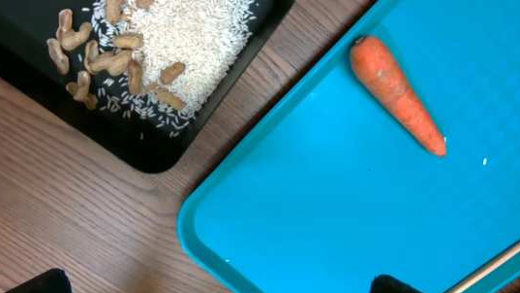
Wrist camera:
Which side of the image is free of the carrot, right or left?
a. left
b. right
a. left
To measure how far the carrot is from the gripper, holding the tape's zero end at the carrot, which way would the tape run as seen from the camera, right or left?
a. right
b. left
b. left
